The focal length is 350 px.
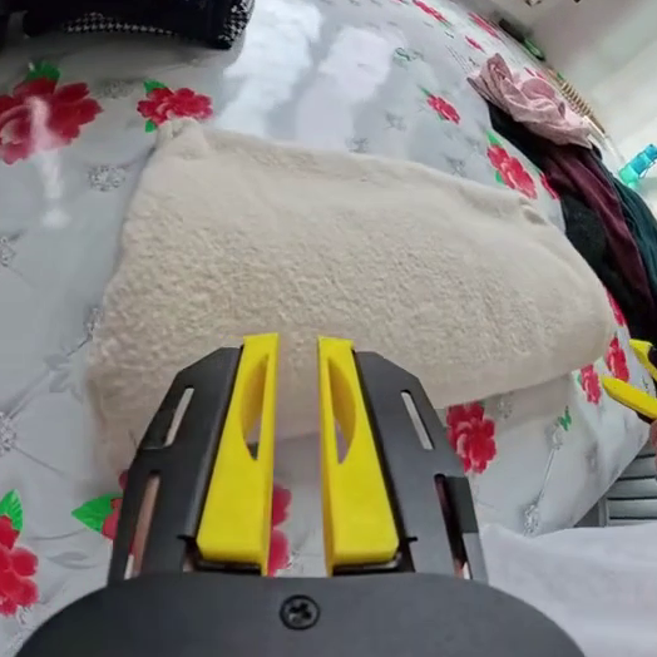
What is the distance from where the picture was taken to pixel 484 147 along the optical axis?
624mm

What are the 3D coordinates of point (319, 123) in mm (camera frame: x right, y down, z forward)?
(-10, -277, 430)

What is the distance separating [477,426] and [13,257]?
49.7 cm

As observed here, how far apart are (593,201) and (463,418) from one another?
0.758 meters

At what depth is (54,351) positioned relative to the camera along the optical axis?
0.223 metres

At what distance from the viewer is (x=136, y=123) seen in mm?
316

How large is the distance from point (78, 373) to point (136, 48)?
45.0 centimetres

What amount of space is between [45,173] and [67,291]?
13.9 cm

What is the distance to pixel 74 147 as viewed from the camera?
10.92 inches

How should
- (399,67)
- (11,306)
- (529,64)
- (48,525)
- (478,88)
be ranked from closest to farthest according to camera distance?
(48,525)
(11,306)
(399,67)
(478,88)
(529,64)

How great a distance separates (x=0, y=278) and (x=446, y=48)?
114.6cm

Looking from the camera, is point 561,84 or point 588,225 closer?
point 588,225

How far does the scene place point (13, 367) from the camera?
0.203 m

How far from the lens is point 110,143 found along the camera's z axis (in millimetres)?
296

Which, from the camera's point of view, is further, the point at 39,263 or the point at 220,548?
the point at 39,263

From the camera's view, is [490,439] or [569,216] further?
[569,216]

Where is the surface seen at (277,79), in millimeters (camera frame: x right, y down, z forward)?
(-69, -360, 431)

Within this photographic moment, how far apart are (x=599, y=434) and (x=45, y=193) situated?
2.793 feet

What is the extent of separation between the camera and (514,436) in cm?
39.5

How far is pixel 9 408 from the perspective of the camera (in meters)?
0.194

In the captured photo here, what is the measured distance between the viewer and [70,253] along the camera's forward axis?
0.249m

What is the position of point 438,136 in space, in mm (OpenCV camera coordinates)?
(196, -338, 551)

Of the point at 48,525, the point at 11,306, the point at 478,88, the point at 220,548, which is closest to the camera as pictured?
the point at 220,548
